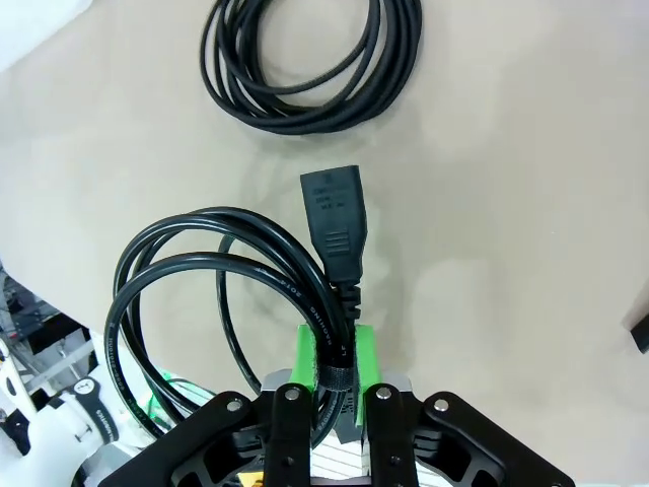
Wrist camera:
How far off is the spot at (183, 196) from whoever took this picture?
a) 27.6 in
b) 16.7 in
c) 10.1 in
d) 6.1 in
c) 10.1 in
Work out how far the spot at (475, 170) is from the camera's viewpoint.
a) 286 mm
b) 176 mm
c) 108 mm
b) 176 mm
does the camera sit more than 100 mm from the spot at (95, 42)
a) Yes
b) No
a) Yes
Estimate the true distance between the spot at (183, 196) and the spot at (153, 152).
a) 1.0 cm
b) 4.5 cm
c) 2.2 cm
b) 4.5 cm
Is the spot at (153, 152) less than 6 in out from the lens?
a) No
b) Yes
a) No
